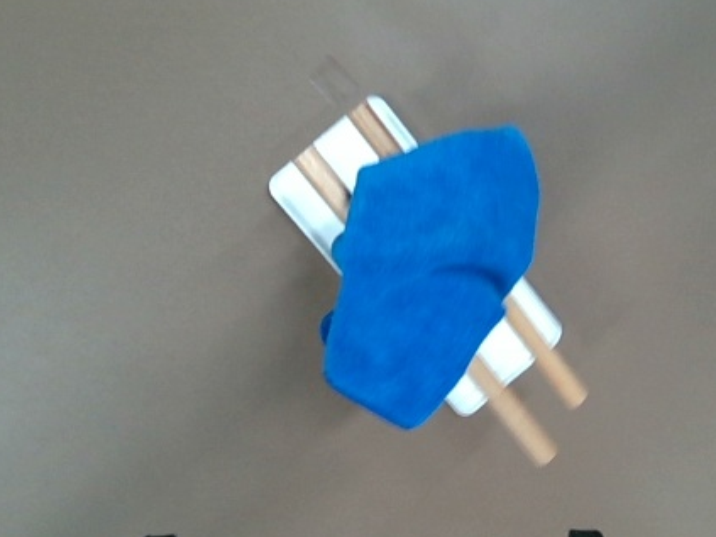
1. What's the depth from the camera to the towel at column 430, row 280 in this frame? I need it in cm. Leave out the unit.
33.3
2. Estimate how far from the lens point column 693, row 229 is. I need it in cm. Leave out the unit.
51.9
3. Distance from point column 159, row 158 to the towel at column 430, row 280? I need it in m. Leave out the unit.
0.245
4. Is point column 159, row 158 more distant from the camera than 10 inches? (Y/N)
Y.
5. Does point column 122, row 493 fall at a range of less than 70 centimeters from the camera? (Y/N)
Y.
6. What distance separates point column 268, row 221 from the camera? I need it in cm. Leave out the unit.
49.2
